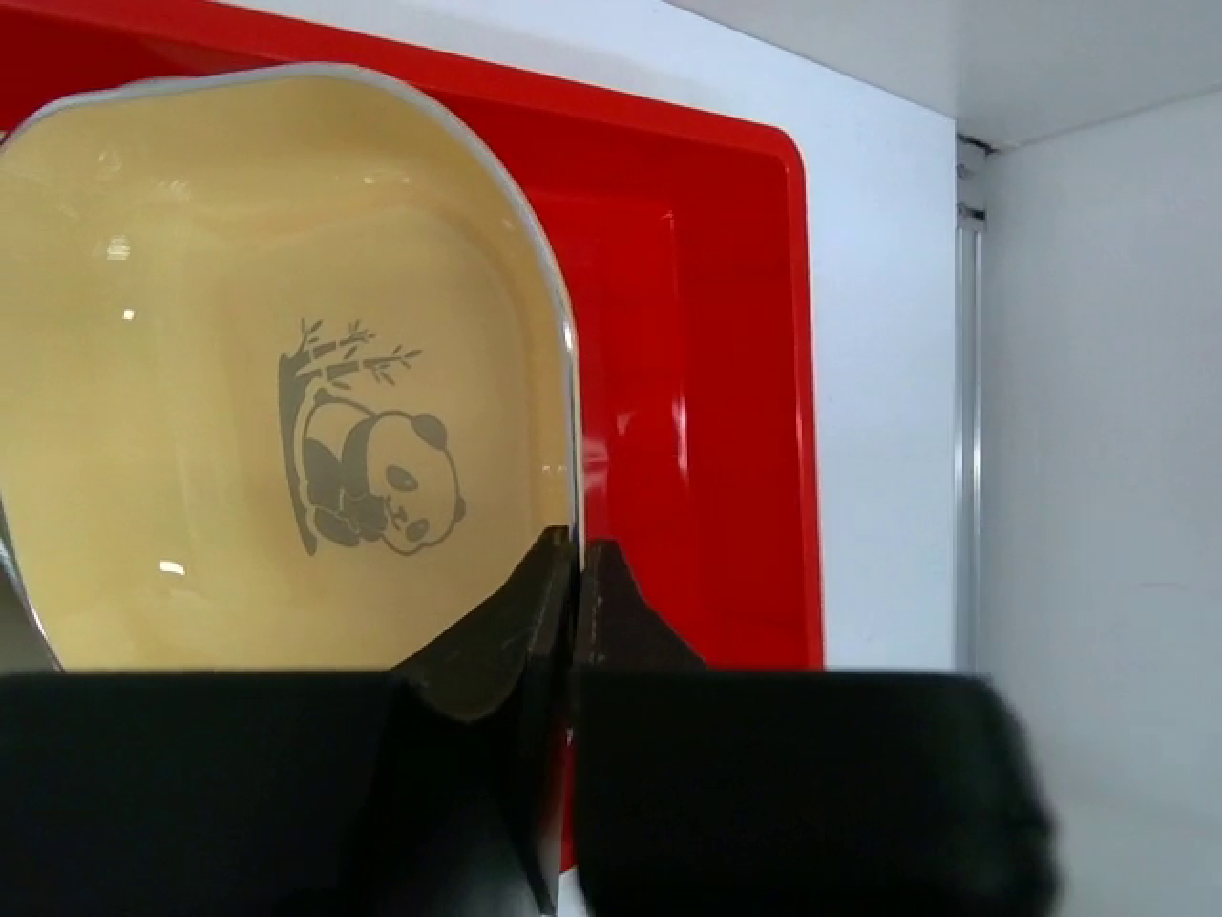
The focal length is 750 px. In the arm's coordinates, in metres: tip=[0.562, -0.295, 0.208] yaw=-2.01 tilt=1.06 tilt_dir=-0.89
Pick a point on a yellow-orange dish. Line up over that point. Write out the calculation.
Yellow-orange dish: pixel (249, 383)
Where the gripper would land: (313, 512)
Gap right in the picture ≈ -0.047 m
Gap up in the picture ≈ 0.035 m
Picture right, in the arm's axes = (cos(yaw), sin(yaw)) = (cos(-2.01), sin(-2.01)) = (-0.425, -0.905)
Picture up, in the arm's axes = (-sin(yaw), cos(yaw)) = (0.905, -0.425)
Move = gap right × picture right + gap up × picture up = -0.047 × (-0.425, -0.905) + 0.035 × (0.905, -0.425) = (0.052, 0.028) m
Target = tip + move = (0.562, -0.295) + (0.052, 0.028) = (0.614, -0.267) m
Distance to move = √(0.052² + 0.028²) = 0.059 m
Lined up before the move (within 0.02 m)? 0.059 ≥ 0.02, so no
